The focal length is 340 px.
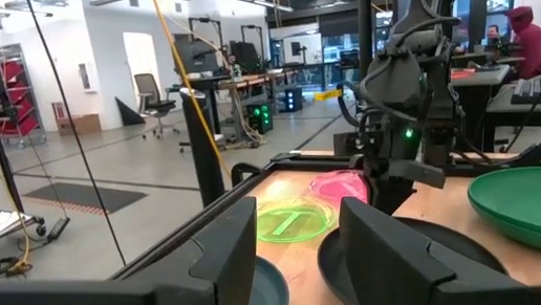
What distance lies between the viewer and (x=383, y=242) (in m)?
0.076

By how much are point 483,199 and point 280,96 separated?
5807 mm

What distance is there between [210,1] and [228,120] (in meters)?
2.245

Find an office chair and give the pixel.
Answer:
[151, 100]

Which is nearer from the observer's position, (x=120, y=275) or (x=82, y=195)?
(x=120, y=275)

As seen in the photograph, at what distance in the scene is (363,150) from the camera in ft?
1.426

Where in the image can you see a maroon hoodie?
(531, 42)

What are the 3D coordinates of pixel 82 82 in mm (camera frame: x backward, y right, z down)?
(-6144, -3423, -1276)

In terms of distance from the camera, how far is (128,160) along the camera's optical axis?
182.15 inches

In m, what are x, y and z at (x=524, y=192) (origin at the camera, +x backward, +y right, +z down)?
(-0.540, 0.408, 0.064)

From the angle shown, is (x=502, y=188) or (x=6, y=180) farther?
(x=6, y=180)

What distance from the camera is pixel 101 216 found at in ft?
9.609

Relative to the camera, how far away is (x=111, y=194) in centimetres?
340.3

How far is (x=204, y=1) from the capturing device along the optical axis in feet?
19.539

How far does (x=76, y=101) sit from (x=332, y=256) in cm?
690.0

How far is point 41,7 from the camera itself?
5767 mm

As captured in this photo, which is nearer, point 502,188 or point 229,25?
point 502,188

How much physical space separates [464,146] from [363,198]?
0.985ft

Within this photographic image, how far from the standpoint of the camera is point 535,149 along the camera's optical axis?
2.118 feet
